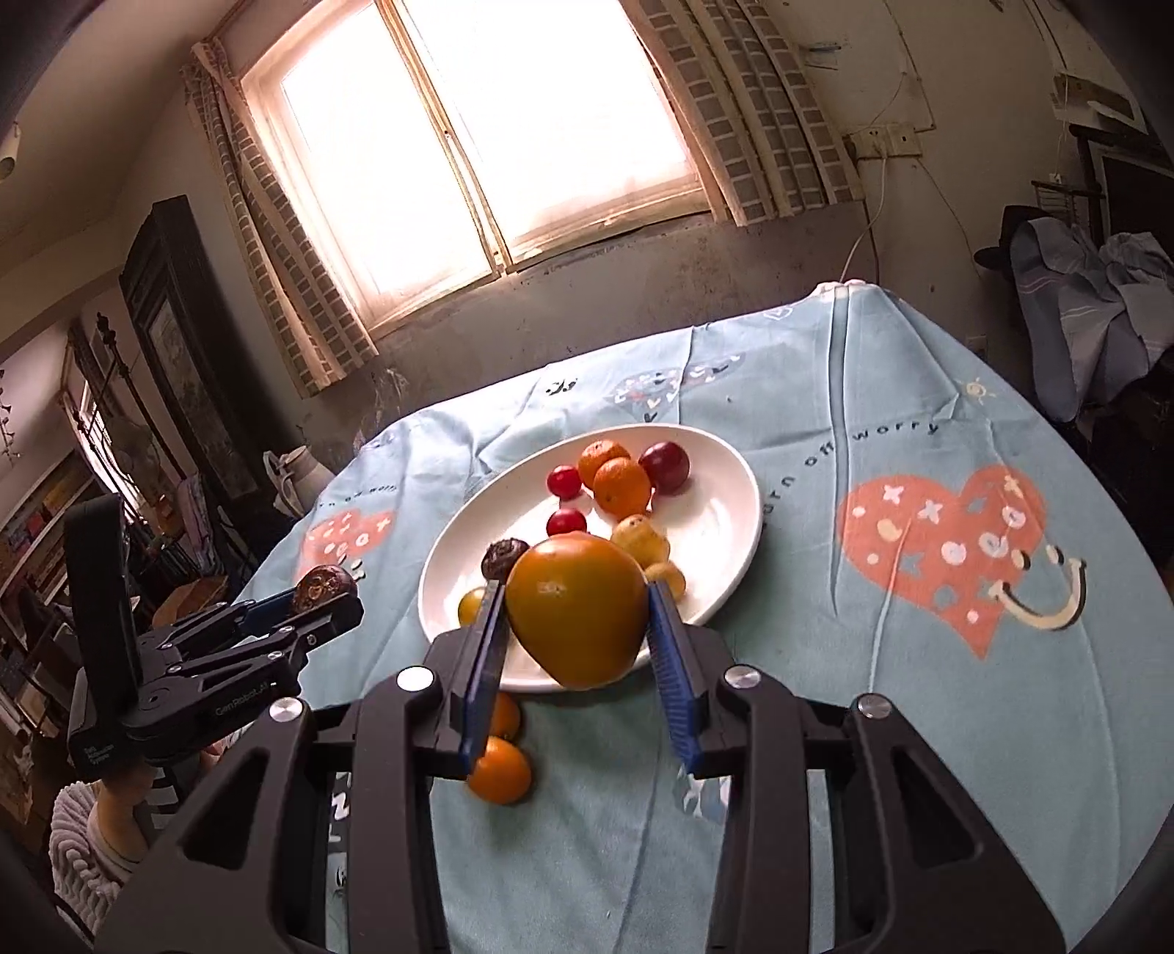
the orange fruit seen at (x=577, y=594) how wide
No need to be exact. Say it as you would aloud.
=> Forty millimetres
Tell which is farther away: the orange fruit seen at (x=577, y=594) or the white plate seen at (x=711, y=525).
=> The white plate
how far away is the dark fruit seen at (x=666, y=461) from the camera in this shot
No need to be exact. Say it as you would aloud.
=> Three hundred thirty-five millimetres
